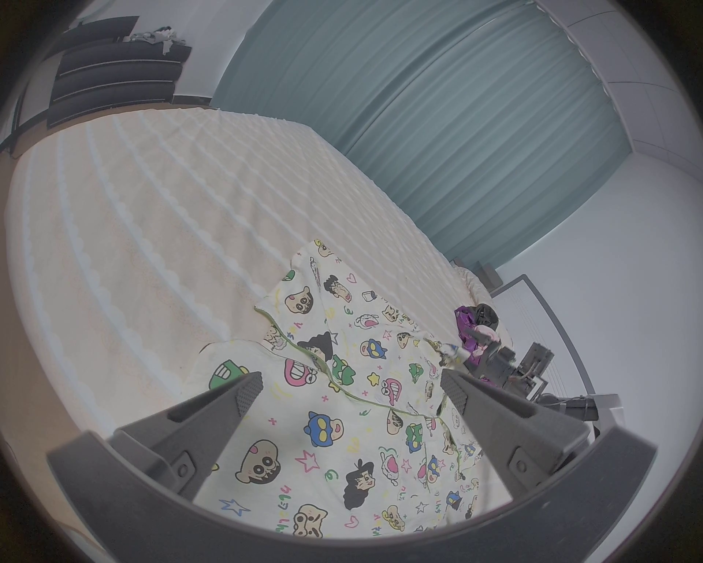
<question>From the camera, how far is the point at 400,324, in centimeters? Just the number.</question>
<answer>41.8</answer>
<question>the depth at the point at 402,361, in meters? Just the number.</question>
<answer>0.343</answer>
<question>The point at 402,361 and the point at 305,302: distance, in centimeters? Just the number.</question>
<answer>21.6</answer>
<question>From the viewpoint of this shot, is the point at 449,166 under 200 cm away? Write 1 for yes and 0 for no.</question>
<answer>1</answer>
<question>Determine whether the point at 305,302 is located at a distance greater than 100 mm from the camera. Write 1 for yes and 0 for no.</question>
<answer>1</answer>
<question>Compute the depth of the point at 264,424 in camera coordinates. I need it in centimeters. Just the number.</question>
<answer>15.5</answer>
